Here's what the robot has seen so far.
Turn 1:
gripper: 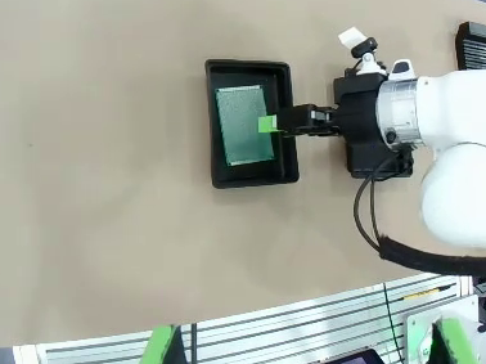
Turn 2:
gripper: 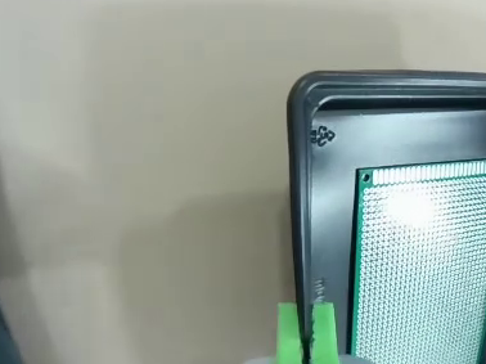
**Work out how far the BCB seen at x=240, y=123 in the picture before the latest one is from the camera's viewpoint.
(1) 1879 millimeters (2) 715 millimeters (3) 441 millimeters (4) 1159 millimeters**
2

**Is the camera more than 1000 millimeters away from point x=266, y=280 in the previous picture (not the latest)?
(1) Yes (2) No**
2

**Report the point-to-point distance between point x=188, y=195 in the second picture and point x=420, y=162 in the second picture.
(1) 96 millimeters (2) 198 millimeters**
1

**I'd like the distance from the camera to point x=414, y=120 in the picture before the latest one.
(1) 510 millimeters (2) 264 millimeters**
1

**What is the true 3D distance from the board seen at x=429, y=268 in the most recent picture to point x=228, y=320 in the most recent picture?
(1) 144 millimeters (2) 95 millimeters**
2

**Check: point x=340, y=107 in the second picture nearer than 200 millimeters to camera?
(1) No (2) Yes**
2

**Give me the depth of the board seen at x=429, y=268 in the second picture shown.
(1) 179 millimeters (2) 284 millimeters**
1

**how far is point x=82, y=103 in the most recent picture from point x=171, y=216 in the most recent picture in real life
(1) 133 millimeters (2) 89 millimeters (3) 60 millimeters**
3

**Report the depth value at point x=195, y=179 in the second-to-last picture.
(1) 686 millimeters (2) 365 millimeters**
1

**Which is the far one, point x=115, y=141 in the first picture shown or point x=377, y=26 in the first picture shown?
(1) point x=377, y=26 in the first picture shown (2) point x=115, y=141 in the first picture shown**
1

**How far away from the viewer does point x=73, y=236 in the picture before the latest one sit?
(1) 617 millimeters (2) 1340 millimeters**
1

